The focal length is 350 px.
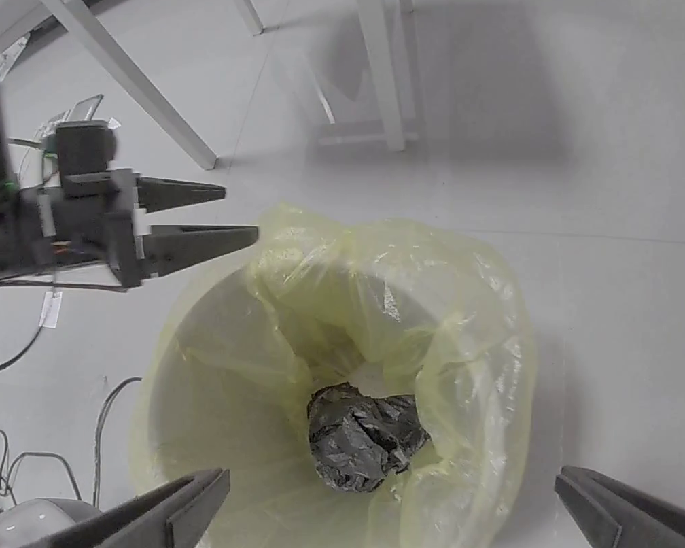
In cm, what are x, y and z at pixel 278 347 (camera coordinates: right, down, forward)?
(-4.9, 5.4, 26.0)

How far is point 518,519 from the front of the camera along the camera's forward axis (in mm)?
320

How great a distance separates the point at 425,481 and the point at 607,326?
32.7cm

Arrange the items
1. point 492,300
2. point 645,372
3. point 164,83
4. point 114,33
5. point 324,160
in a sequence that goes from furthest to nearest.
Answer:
point 114,33 > point 164,83 > point 324,160 > point 645,372 > point 492,300

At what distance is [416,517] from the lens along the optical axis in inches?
7.27

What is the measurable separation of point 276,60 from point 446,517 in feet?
2.575

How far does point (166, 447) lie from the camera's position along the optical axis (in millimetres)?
214

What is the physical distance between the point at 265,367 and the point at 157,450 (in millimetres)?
98

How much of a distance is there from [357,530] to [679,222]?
1.834 feet

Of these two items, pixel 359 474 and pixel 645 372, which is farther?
pixel 645 372

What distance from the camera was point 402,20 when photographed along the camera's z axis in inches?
24.44

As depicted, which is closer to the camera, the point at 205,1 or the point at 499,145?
the point at 499,145

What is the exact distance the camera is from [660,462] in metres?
0.285

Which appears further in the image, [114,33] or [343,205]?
[114,33]

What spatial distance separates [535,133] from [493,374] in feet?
1.486

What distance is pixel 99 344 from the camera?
564 mm

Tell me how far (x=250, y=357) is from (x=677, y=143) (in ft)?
2.207

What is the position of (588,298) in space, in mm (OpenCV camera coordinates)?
(305, 27, 376)

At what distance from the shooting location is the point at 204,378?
0.240m

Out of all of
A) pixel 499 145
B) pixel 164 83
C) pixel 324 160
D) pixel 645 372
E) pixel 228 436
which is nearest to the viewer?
pixel 228 436

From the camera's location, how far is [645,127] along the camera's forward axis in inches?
16.59

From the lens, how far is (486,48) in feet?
1.788

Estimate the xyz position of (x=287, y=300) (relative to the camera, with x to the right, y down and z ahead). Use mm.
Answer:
(-37, 18, 237)
